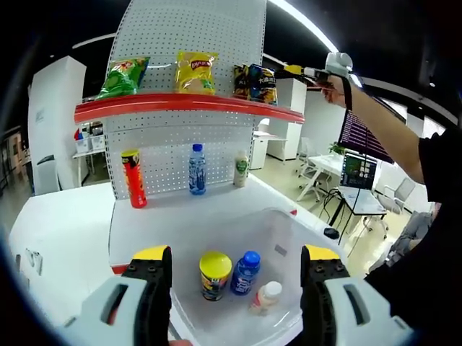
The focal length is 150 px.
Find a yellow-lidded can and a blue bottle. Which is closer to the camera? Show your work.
Yellow-lidded can: pixel (215, 264), depth: about 28.9 cm
Blue bottle: pixel (198, 158), depth: about 57.5 cm
Depths: 28.9 < 57.5
Closer: yellow-lidded can
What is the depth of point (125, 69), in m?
0.231
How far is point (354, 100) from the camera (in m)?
0.262
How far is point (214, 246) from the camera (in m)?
0.366
